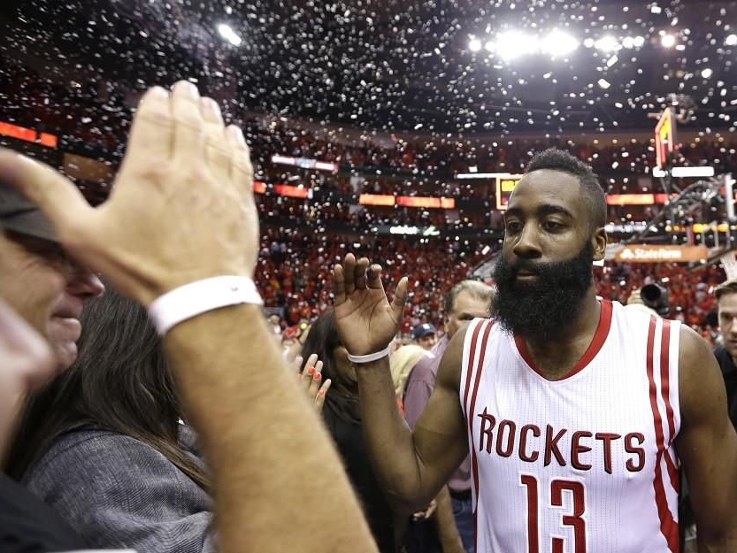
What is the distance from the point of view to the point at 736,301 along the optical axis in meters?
3.48

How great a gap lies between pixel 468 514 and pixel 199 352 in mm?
3537

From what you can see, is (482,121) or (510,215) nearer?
(510,215)

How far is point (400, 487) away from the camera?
192 cm

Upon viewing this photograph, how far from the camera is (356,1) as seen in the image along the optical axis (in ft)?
57.0

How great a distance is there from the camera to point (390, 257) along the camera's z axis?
25.5 meters

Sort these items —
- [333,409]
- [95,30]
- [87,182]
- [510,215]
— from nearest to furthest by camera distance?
1. [510,215]
2. [333,409]
3. [95,30]
4. [87,182]

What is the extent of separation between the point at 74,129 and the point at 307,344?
17.8 m

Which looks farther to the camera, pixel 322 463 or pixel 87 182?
pixel 87 182

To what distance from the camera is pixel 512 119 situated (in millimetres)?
25210

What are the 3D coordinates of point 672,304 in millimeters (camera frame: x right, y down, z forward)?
(10509, 977, 19911)

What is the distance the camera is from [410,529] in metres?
3.24

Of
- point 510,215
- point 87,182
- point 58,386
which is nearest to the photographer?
point 58,386

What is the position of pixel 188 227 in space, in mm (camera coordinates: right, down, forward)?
(-188, -51, 606)

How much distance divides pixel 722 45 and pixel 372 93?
40.9 feet

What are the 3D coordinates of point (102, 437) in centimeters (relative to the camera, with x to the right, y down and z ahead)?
(-57, 34, 124)

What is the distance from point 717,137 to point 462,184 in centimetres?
1085

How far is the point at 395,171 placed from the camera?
2575 cm

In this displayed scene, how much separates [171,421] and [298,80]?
71.2ft

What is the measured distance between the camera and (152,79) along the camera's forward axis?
62.1 feet

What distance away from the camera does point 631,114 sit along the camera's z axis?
24.6m

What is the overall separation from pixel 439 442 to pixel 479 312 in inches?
90.1

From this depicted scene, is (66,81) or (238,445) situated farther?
(66,81)
